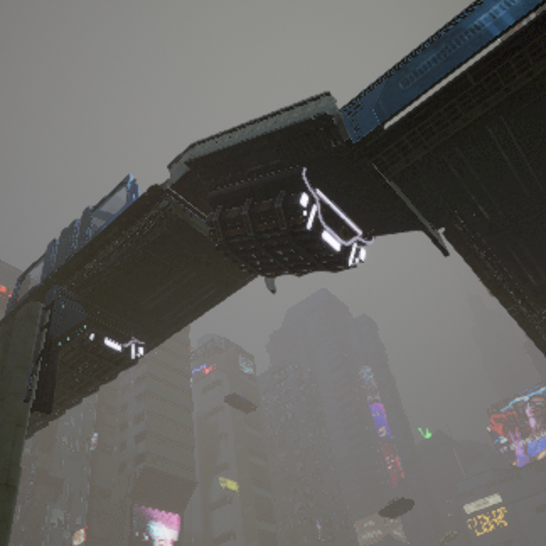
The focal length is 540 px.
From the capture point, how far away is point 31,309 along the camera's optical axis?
1720 centimetres

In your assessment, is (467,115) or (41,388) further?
(41,388)

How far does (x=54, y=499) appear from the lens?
59.8 meters

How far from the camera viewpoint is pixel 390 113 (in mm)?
12675

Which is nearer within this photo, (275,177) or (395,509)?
(275,177)

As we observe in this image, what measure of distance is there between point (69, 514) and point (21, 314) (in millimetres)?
50894

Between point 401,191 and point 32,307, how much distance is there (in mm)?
12012

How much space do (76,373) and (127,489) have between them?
164 feet

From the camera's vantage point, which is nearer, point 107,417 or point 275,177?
point 275,177

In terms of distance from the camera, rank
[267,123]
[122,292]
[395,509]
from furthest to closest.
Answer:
[395,509] → [122,292] → [267,123]

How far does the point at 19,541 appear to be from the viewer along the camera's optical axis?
1990 inches

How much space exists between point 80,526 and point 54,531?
3248 millimetres

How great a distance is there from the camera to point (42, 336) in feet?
55.5

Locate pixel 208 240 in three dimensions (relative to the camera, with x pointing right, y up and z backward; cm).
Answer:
(-233, 111, -1924)

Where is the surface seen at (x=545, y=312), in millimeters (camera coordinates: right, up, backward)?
(10018, -1524, -20056)

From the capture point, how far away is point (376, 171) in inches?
547

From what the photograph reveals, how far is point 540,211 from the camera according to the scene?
53.5ft

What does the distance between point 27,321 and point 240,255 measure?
7035 millimetres

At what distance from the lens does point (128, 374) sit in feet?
254

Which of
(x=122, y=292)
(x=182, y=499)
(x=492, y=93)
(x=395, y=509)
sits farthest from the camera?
(x=182, y=499)

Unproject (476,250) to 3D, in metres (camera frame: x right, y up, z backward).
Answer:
(6.59, 0.68, -17.77)

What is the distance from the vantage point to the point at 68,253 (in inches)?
845

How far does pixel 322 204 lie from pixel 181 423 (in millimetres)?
65120
